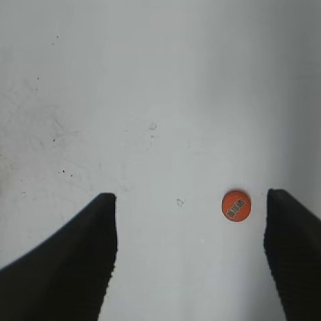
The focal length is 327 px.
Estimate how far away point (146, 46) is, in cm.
33.0
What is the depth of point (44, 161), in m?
0.366
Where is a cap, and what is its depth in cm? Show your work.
Location: (235, 204)
Edge pixels: (236, 189), (236, 221)
Apparent size = 221 − 189 = 32 px
Physical size ≈ 3.2 cm
Distance from the camera = focal length × physical size / apparent size = 327 × 3.2 / 32 = 32.7 cm
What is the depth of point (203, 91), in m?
0.329
